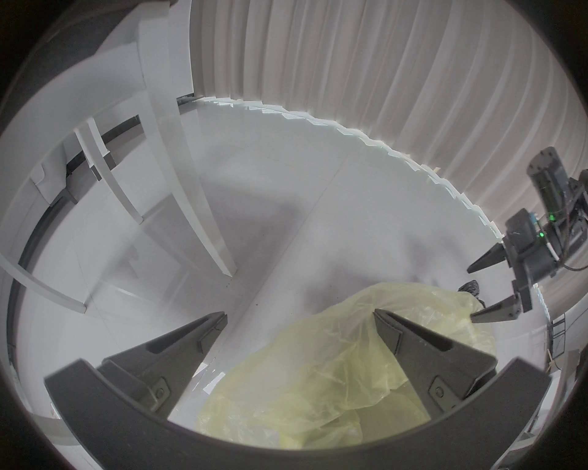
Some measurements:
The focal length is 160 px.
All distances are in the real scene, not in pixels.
The spot at x=336, y=279 is how far from the spot at x=272, y=299? Answer in a sentence. -> Between the spot at x=272, y=299 and the spot at x=336, y=279, the distance is 16.2 cm.
Which is more close to camera, the spot at x=223, y=266 or the spot at x=301, y=155? Answer in a sentence. -> The nearer to the camera, of the spot at x=223, y=266 and the spot at x=301, y=155, is the spot at x=223, y=266.
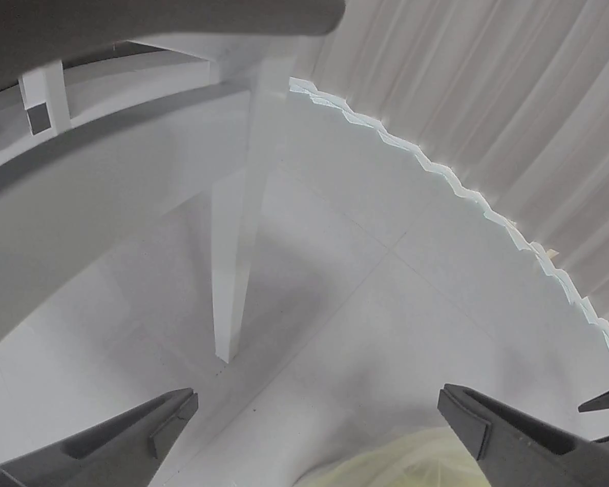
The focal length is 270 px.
The spot at x=389, y=321 is how far from the spot at x=97, y=101? Answer in a sentence. -> Between the spot at x=97, y=101 and the spot at x=389, y=321, the distance is 123.8 cm.
Which is more close to camera, the spot at x=97, y=101 or the spot at x=319, y=461? Answer in a sentence. -> The nearer to the camera, of the spot at x=97, y=101 and the spot at x=319, y=461, is the spot at x=319, y=461.
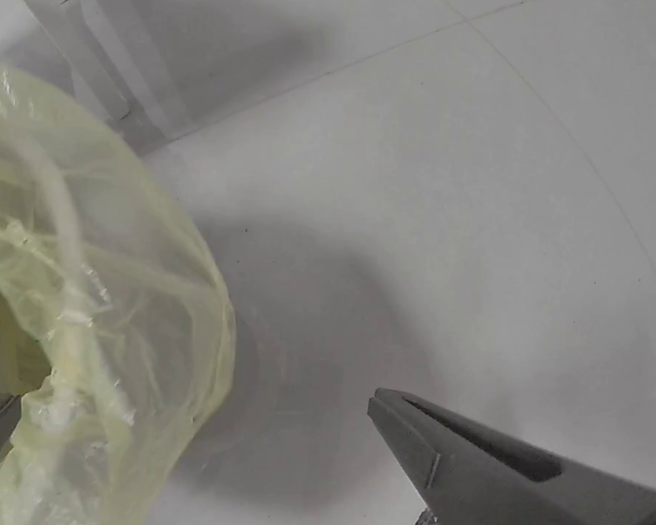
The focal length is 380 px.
The spot at x=404, y=186 is how far from the spot at x=14, y=28? Answer in a sentence. -> Between the spot at x=14, y=28 and the spot at x=404, y=186, the distance is 74.0 cm.
Which is more close to camera, the spot at x=272, y=522 or the spot at x=14, y=28? Answer in a sentence. -> The nearer to the camera, of the spot at x=272, y=522 and the spot at x=14, y=28, is the spot at x=272, y=522.
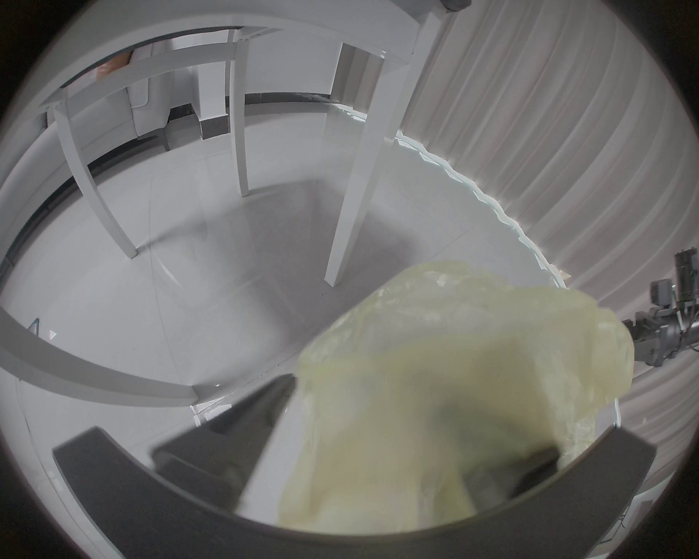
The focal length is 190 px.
The spot at x=259, y=217 is how far from the spot at x=414, y=117? Answer in a sentence. -> Between the spot at x=414, y=117 and the spot at x=259, y=217, the distance is 131.9 cm.
Which is more close to camera, the spot at x=213, y=228 or the spot at x=421, y=129? Answer in a sentence. -> The nearer to the camera, of the spot at x=213, y=228 and the spot at x=421, y=129, is the spot at x=213, y=228.
